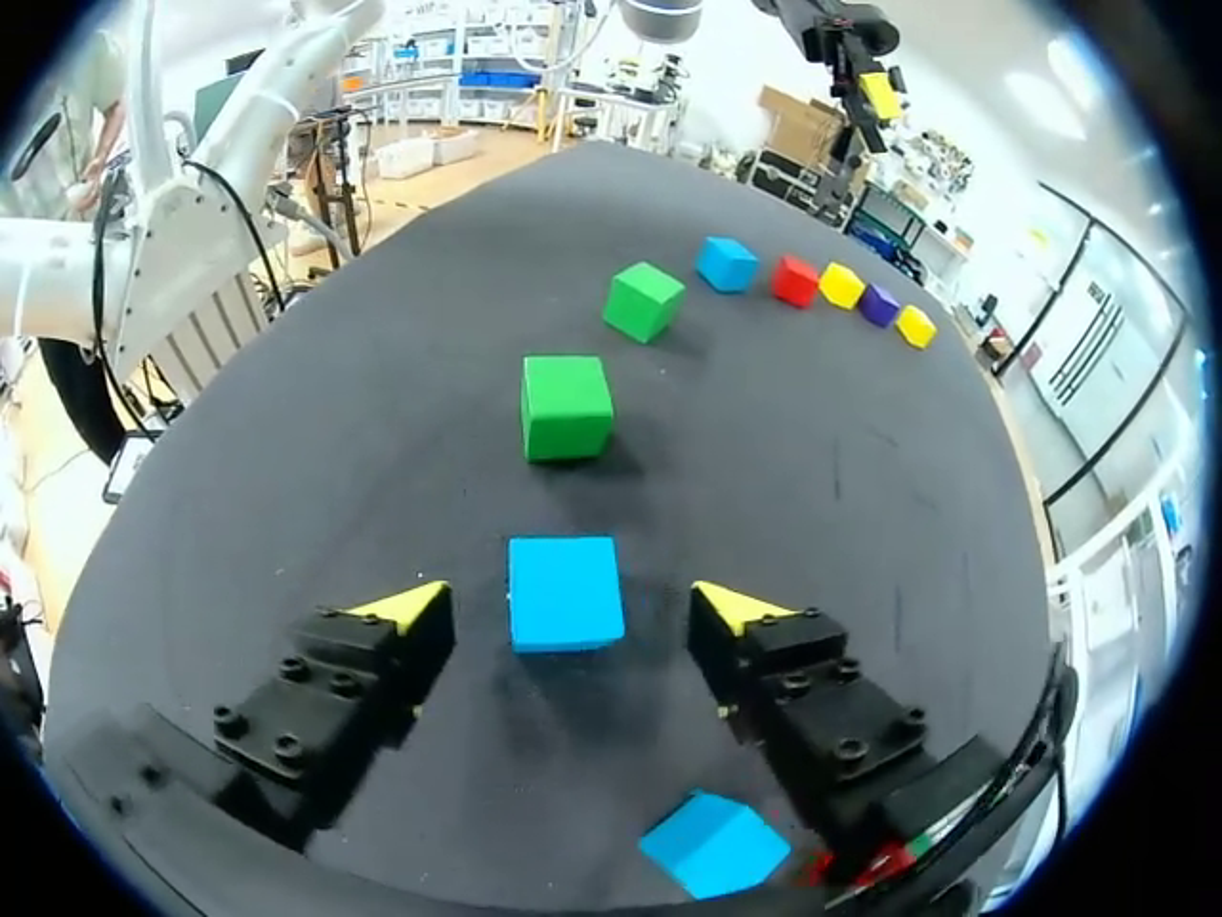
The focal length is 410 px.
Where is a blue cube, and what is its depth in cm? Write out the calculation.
Position in the image: (564, 591)
Edge pixels: (509, 596), (620, 591)
Size in pixels = sqrt((620 - 509)**2 + (596 - 591)**2) = 111 px
Actual size ~ 3.0 cm
Distance = focal length * actual size / size in pixels = 410 * 3.0 / 111 = 11.1 cm
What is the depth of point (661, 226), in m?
0.323
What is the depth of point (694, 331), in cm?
23.2
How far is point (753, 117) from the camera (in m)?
2.624
